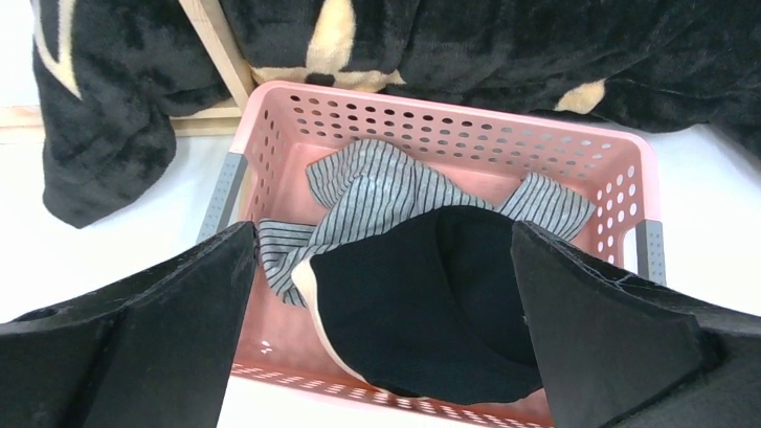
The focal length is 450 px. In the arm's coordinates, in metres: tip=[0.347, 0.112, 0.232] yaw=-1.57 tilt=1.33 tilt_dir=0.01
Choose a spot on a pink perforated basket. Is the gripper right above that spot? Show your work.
Pink perforated basket: pixel (483, 145)
Going straight down, the gripper lands at: (387, 305)
Error right in the image ≈ 0.075 m
Error up in the image ≈ 0.129 m
Image right, in the arm's axes = (cos(yaw), sin(yaw)) = (cos(-1.57), sin(-1.57)) = (0.001, -1.000)
Image up, in the arm's axes = (-sin(yaw), cos(yaw)) = (1.000, 0.001)
Move = error right · image right + error up · image up = 0.075 · (0.001, -1.000) + 0.129 · (1.000, 0.001) = (0.129, -0.075) m
Goal = tip + move = (0.347, 0.112) + (0.129, -0.075) = (0.476, 0.037) m
Length of the move = √(0.129² + (-0.075)²) = 0.149 m
Lined up (within 0.02 m)? 0.149 ≥ 0.02, so no
